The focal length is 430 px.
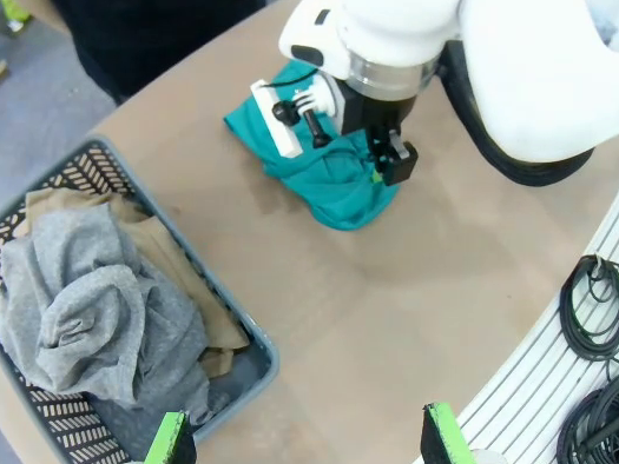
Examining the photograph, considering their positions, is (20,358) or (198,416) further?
(198,416)

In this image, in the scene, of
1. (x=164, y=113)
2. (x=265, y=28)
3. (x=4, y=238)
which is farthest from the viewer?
(x=265, y=28)

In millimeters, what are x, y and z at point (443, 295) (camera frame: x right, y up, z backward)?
(159, -73, -487)

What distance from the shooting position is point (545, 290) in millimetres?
494

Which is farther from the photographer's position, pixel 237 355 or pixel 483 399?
pixel 483 399

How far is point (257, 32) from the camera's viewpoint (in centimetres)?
59.4

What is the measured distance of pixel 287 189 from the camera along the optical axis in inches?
20.43

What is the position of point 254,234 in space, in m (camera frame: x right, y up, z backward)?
(-0.065, -0.003, -0.499)

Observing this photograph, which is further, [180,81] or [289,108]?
[180,81]

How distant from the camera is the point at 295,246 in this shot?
1.631 feet

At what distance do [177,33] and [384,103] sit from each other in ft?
1.509

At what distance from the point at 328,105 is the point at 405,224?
20.4cm

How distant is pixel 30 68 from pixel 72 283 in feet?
6.350

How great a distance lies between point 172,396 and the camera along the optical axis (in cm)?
38.8

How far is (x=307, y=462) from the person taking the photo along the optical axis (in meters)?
0.423

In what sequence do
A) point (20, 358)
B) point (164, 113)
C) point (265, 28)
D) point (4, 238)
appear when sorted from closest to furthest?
point (20, 358), point (4, 238), point (164, 113), point (265, 28)

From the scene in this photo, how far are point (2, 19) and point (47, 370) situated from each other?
245.1 cm

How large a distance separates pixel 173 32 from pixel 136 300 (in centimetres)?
51.9

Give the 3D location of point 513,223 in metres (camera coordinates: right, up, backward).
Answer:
(0.267, 0.014, -0.519)

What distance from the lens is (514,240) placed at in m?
0.512

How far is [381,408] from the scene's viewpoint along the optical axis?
0.445 m

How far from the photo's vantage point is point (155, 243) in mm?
361

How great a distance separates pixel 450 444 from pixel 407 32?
0.800ft
